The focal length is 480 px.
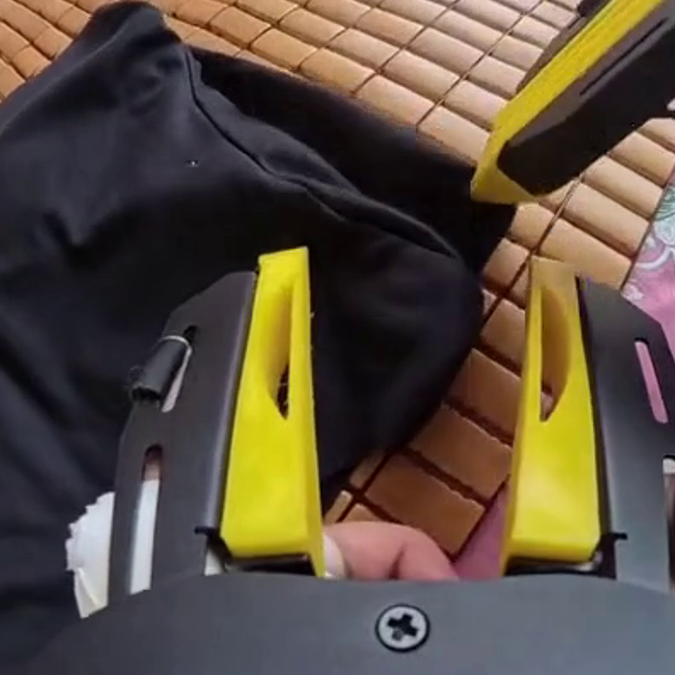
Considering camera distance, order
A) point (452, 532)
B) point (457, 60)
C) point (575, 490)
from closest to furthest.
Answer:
point (575, 490) < point (452, 532) < point (457, 60)

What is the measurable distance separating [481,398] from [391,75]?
0.177 meters

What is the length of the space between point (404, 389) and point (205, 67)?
0.193 m

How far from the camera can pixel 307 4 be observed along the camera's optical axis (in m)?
0.263

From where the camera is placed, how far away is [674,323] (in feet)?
0.616

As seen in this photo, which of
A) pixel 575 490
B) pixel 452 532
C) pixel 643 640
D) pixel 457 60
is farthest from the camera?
pixel 457 60

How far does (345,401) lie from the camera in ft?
0.581

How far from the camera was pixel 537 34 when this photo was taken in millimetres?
229

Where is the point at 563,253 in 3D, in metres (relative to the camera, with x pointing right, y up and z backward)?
(0.099, 0.035, -0.192)

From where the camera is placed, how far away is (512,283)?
7.54 inches

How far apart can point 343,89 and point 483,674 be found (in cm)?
25.4

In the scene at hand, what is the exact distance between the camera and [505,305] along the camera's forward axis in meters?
0.188

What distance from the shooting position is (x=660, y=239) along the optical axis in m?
0.190

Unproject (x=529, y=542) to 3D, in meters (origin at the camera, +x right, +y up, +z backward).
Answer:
(0.026, -0.031, -0.064)

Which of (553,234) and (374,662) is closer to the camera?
(374,662)

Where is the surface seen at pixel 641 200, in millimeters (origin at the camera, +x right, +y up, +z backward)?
(147, 63, -194)

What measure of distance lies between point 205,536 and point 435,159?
0.546 feet

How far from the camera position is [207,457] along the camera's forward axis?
7.9cm

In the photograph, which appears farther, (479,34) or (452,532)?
(479,34)

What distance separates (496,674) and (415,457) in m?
0.132

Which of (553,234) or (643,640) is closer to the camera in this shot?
(643,640)

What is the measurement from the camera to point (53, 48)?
0.976ft
